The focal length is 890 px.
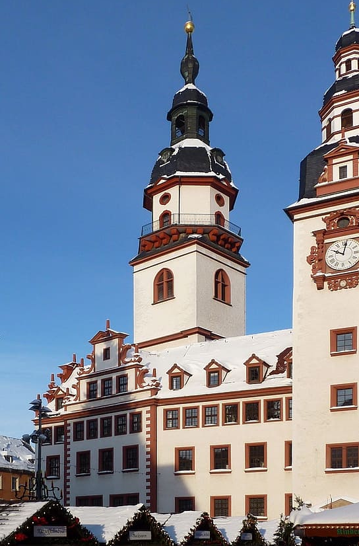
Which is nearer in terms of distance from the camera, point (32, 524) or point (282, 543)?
point (32, 524)

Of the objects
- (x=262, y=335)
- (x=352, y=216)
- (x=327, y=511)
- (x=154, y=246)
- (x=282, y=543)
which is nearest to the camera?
(x=327, y=511)

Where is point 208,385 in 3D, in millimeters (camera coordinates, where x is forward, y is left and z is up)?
(50457, -1605, -6290)

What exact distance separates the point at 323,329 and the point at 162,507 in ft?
47.4

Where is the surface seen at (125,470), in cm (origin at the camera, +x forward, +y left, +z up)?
(5205, 314, -1143)

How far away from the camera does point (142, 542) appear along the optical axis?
91.7ft

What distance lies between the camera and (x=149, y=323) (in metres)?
63.1

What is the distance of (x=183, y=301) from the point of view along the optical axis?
200 ft

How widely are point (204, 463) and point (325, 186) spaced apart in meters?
16.3

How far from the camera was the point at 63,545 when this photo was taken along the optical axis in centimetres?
2562

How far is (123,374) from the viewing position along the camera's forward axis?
2133 inches

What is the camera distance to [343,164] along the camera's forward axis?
44945 mm

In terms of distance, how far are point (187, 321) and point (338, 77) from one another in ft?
64.7

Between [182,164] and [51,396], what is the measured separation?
1914cm

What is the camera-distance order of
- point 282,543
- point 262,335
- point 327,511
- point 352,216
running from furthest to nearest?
point 262,335 → point 352,216 → point 282,543 → point 327,511

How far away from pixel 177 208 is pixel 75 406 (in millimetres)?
16296

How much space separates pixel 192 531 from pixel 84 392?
26987 mm

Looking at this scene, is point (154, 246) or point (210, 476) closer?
point (210, 476)

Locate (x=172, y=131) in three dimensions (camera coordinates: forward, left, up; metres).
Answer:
(69.11, 0.54, 11.09)

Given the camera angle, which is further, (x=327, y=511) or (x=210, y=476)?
(x=210, y=476)

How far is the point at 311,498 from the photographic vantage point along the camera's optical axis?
4176 cm

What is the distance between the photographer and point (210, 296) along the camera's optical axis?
61.5 m

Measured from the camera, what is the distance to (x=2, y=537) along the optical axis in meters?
23.9
